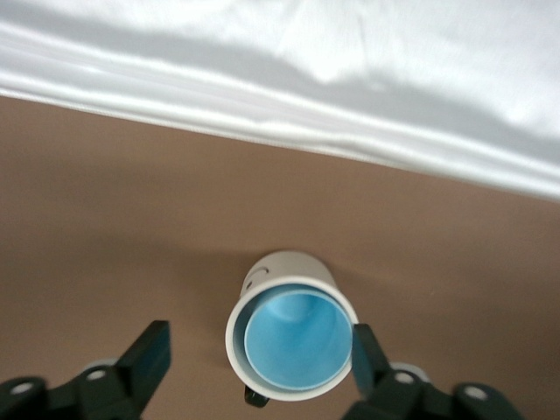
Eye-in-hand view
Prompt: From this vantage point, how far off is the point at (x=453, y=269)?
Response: 12.4 in.

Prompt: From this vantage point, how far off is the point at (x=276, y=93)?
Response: 11.0 in.

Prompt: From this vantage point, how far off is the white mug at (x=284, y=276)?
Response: 9.4 in.

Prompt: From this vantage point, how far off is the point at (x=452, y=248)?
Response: 12.3 in.

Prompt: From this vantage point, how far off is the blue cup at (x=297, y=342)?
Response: 11.6 in.

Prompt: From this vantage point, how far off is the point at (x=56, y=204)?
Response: 11.8 in.

